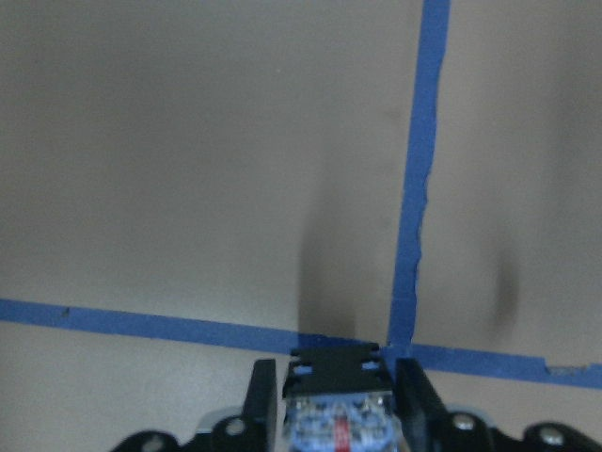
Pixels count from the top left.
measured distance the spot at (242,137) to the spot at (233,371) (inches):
4
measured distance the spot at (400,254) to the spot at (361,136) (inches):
2
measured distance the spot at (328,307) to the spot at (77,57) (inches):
6
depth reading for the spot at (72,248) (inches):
7
